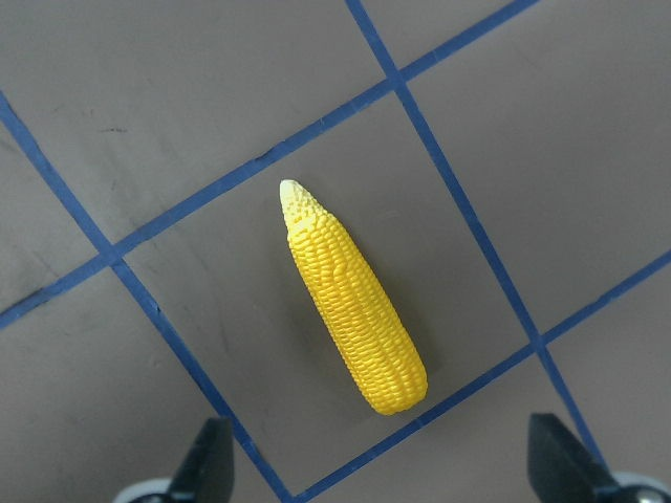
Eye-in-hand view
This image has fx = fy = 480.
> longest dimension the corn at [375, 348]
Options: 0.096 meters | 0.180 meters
0.180 meters
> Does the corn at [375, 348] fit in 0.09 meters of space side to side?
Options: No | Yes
Yes
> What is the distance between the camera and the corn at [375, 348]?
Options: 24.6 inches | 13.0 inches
13.0 inches
